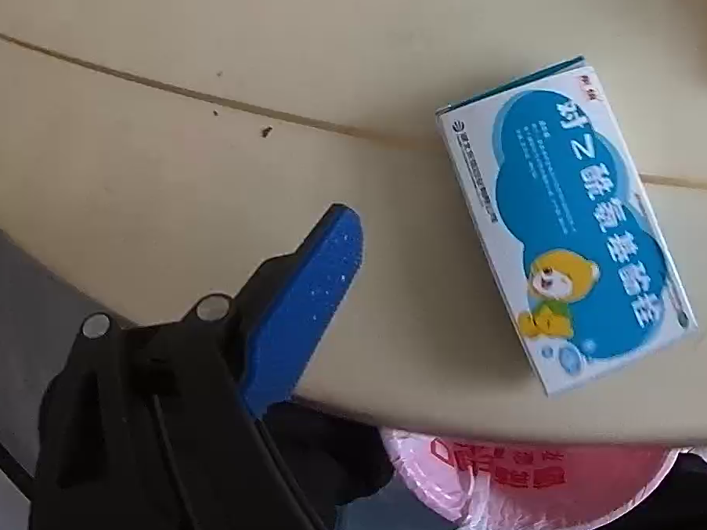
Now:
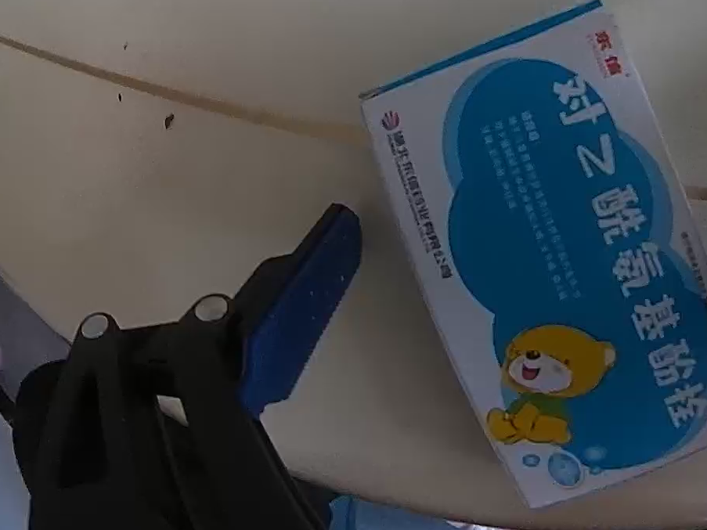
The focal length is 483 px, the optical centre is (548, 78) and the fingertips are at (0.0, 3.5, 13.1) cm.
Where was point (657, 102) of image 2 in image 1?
[618, 116]
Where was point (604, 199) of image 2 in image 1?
[587, 171]
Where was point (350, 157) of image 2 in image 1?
[419, 158]
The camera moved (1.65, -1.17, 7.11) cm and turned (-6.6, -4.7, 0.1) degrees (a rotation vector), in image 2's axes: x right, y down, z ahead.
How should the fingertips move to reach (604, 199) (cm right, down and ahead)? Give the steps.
Match in image 1: (587, 171)
Lens distortion: small
Corrected for the turn = (587, 171) rotated by (6.6, 4.7, -0.1) degrees = (626, 115)
Disparity in y = 115 - 199 = -84 px
Pixels from centre = 115 - 78 = 37 px
Depth = (focal length · move down - pixels from centre · move ahead) / disparity = (483 · (-1.17) - 37 · 7.11) / (-84) = (-565.11 - 263.07) / (-84) = -828.18 / (-84) = 9.9 cm
Right of the camera = (x - centre x) · depth / focal length = (604 - 548) · 9.9 / 483 = 1.1 cm
Down from the camera = (y - centre y) · depth / focal length = (199 - 78) · 9.9 / 483 = 2.5 cm
Offset = (right, down, depth) - fingertips = (1.1, 2.5, 9.9) - (0.0, 3.5, 13.1) = (1.1, -1.0, -3.2) cm
Between the fingers? maybe
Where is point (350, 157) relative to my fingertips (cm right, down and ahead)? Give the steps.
Match in image 1: (419, 158)
Lens distortion: large, but it mostly cancels out here
Corrected for the turn = (419, 158) rotated by (6.6, 4.7, -0.1) degrees = (462, 101)
Disparity in x = 462 - 350 = 112 px
Pixels from centre = 462 - 548 = -86 px
Depth = (focal length · move right - pixels from centre · move ahead) / disparity = (483 · 1.65 - (-86) · 7.11) / 112 = (796.95 - (-611.46)) / 112 = 1408.41 / 112 = 12.6 cm
Right of the camera ≈ -5.6 cm
Down from the camera ≈ 2.2 cm
Offset = (right, down, depth) - fingertips = (-5.6, 2.2, 12.6) - (0.0, 3.5, 13.1) = (-5.6, -1.3, -0.5) cm
Between the fingers? no
